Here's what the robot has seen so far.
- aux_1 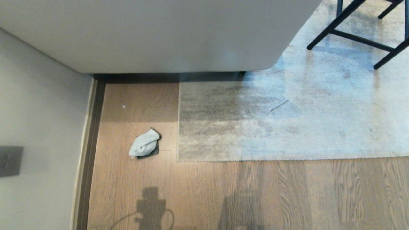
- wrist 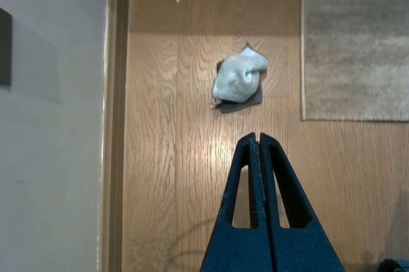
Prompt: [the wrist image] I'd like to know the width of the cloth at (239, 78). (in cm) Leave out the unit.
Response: 9.3

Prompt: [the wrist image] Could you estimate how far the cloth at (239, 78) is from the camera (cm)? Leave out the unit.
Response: 52.9

